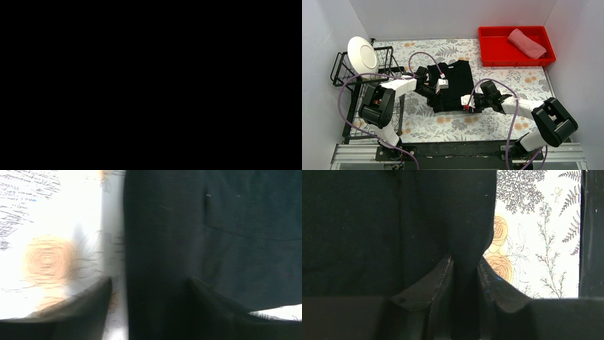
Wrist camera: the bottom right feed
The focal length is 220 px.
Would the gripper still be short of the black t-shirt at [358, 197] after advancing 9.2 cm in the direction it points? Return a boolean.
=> False
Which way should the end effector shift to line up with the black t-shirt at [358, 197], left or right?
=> Left
